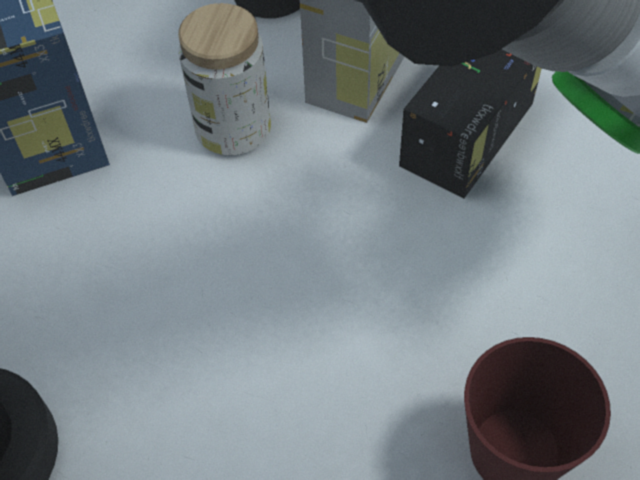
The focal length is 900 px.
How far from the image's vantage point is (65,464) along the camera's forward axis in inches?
25.11

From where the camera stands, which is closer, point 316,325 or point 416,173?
point 316,325

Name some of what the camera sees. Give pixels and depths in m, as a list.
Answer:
- box (465, 118): 0.709 m

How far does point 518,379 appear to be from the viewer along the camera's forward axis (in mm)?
619

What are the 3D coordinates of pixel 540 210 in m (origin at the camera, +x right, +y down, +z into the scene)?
(0.184, -0.025, 0.750)

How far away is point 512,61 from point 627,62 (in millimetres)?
301

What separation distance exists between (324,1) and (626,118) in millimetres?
273

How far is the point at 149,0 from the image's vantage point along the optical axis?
35.60 inches

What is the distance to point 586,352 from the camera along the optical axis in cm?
67.7

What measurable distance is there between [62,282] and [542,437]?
389 mm

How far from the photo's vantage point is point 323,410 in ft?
2.152

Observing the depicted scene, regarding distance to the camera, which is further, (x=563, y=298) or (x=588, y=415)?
(x=563, y=298)

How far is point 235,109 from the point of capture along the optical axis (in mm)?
736

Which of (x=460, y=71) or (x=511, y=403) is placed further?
(x=460, y=71)

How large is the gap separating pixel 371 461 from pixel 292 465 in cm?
5.6

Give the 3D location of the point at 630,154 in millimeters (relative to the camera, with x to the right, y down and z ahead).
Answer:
(270, -74, 781)

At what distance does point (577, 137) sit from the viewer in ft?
2.601

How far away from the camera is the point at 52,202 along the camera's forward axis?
767mm
